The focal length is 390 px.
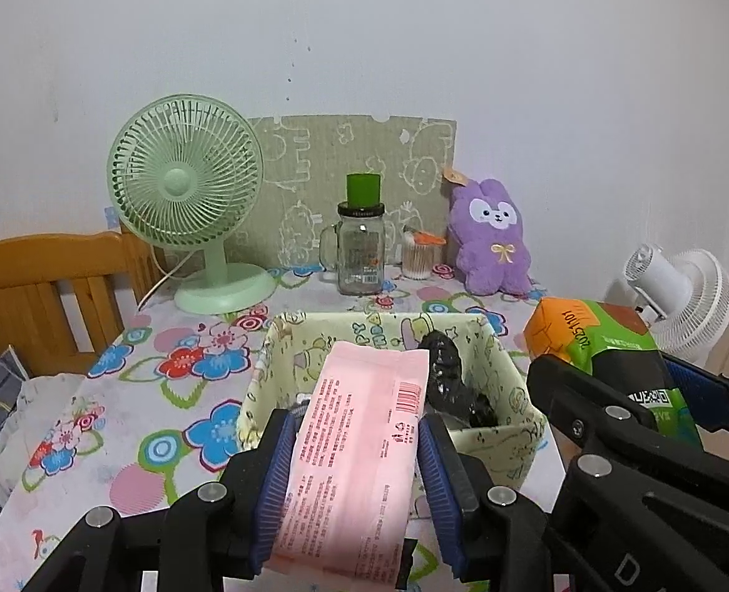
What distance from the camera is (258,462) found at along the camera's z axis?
0.284 feet

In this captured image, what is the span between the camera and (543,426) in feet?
0.708

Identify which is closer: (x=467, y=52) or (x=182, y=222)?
(x=182, y=222)

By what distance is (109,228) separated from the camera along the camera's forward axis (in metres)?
0.635

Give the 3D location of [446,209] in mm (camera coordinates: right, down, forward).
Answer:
(156, -166, 711)

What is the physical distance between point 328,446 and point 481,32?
0.742 m

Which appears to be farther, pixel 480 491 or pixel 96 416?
pixel 96 416

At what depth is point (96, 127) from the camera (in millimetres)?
553

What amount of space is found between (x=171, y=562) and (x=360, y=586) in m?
0.056

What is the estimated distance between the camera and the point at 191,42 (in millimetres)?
522

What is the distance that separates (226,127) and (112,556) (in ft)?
1.530

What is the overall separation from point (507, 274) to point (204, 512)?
613mm

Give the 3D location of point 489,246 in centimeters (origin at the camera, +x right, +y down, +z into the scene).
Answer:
(20.4, -8.3, 60.8)

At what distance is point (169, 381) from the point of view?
392 millimetres

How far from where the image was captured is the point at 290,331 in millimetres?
339

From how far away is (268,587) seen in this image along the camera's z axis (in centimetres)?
19.6

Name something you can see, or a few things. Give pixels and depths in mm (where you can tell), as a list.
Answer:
- glass jar (362,254)
- wooden headboard (37,297): 640 mm
- green fan (187,197): 432 mm

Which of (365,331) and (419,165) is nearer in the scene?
(365,331)
